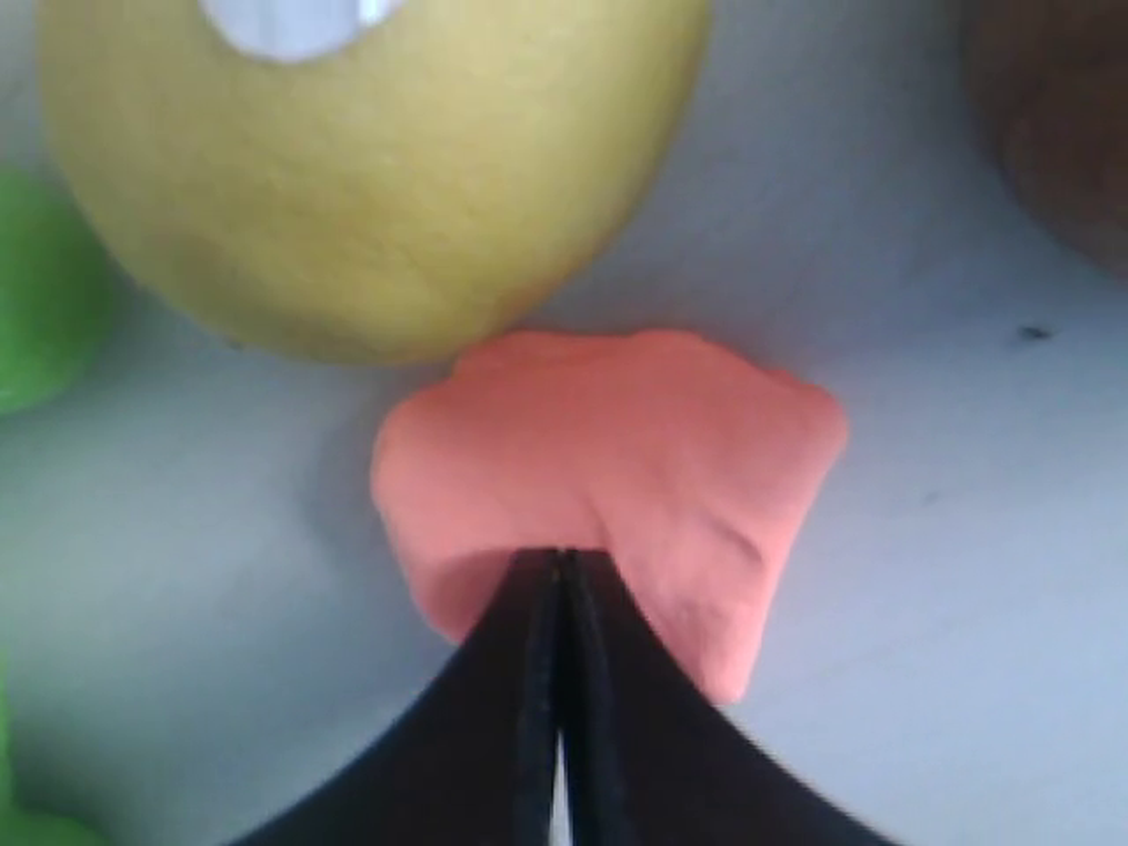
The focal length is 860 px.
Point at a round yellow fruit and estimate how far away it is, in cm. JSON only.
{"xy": [371, 159], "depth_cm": 6.7}
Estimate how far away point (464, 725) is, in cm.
7.5
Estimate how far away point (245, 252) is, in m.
0.073
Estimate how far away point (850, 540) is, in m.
0.140
